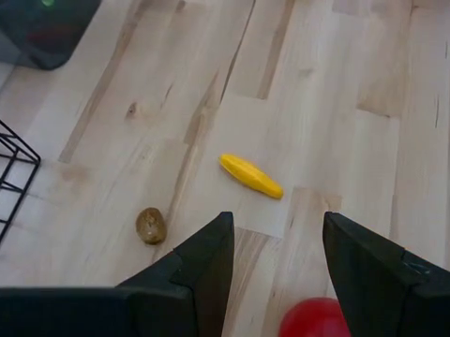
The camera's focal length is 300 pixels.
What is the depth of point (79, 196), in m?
0.269
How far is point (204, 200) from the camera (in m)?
0.267
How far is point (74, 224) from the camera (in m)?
0.261
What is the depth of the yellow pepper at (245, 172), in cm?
25.9
